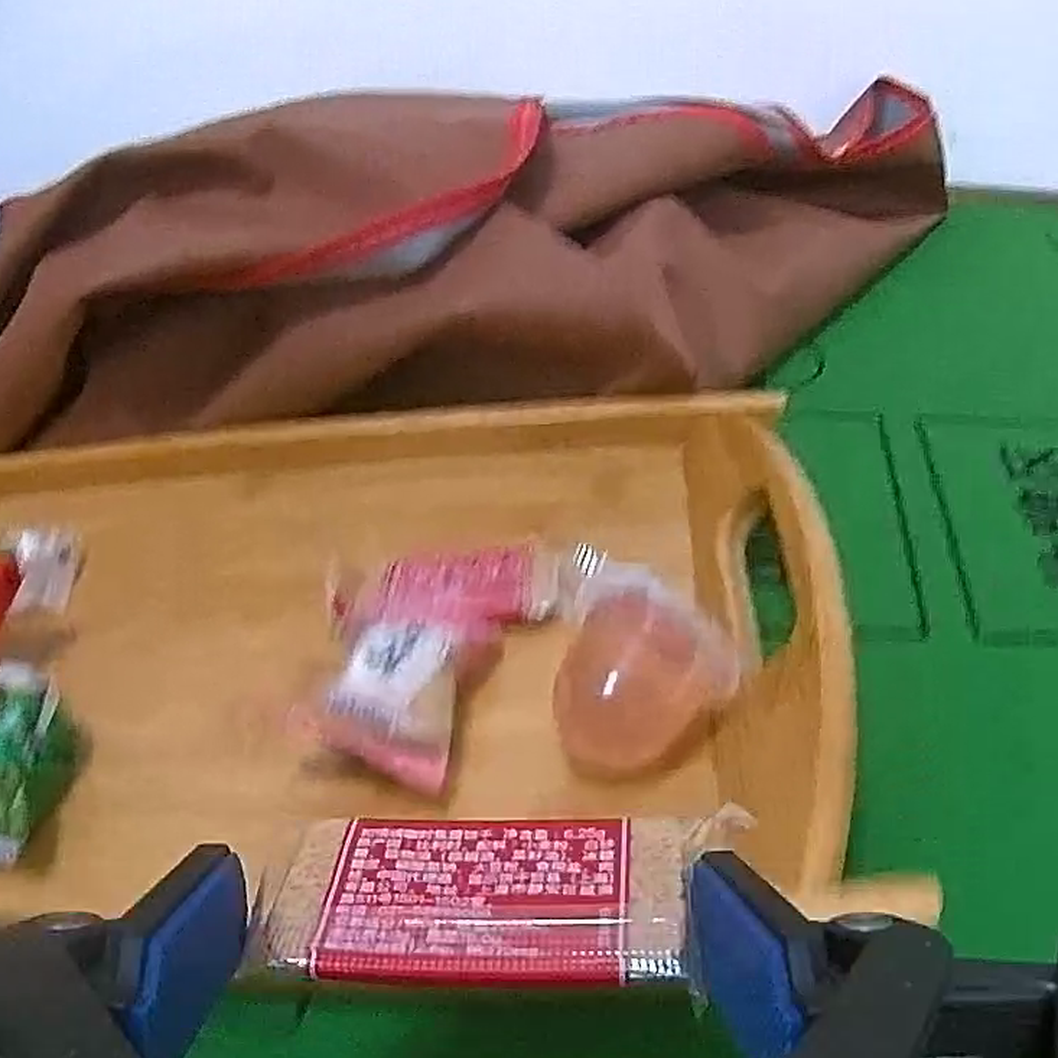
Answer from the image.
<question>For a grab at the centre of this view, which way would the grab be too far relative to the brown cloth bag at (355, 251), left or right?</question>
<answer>Right.</answer>
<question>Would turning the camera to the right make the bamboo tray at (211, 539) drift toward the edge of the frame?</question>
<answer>Yes.</answer>
